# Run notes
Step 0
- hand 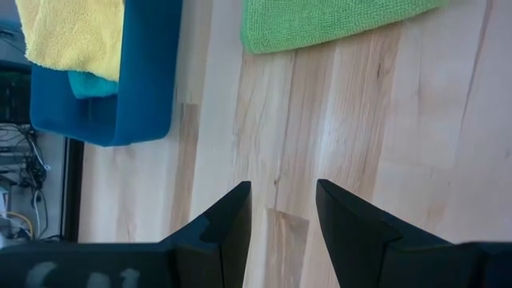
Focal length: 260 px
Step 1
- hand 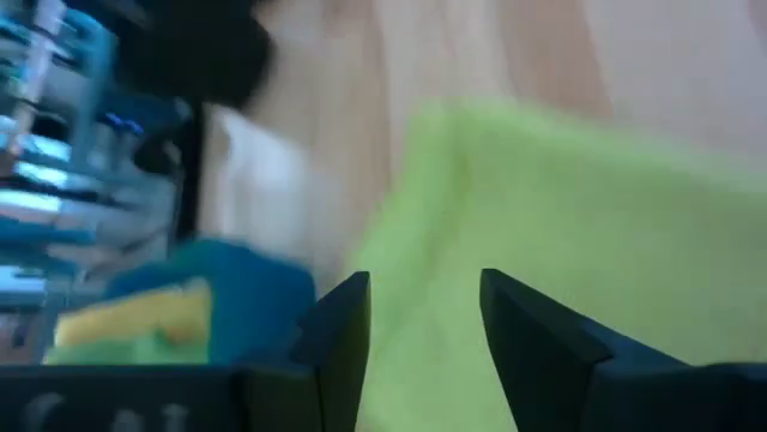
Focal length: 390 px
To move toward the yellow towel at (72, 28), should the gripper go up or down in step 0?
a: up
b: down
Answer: a
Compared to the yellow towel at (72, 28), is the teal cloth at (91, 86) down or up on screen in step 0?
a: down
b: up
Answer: a
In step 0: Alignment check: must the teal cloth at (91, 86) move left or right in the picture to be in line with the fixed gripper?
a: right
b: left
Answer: a
